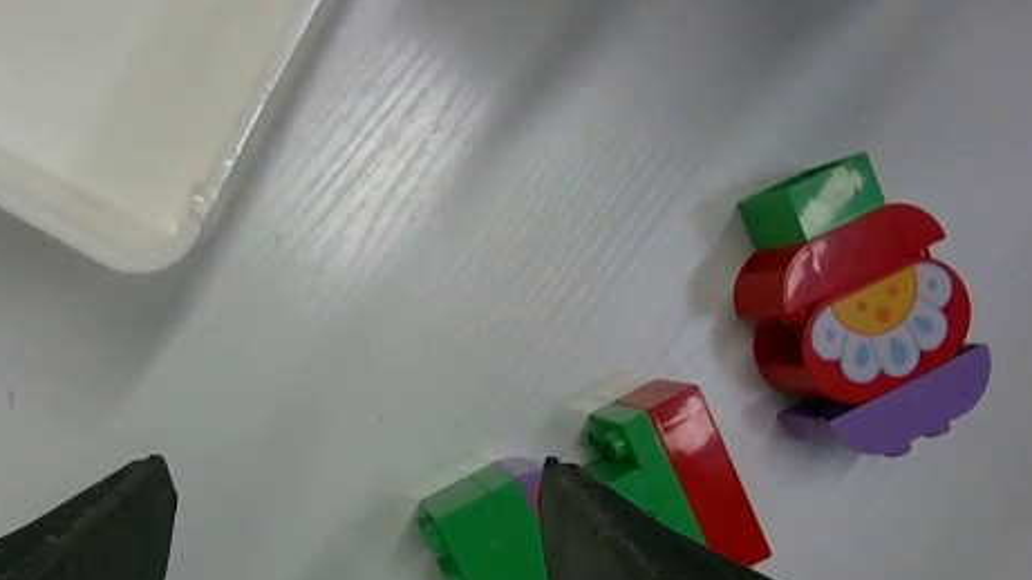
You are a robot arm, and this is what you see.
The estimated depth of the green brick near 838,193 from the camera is 11.2 in.
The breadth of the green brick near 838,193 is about 0.8 in.
